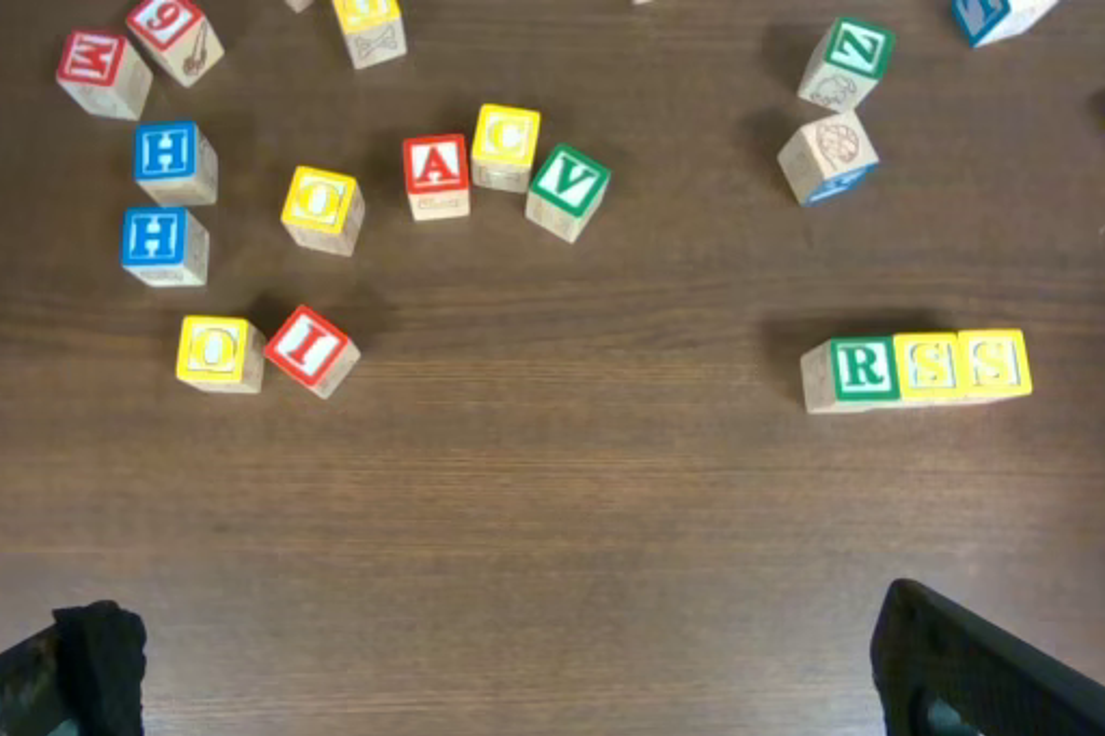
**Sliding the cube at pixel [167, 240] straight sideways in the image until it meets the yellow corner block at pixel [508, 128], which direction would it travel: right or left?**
right

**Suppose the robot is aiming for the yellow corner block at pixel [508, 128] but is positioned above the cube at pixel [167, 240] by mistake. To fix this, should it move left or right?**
right

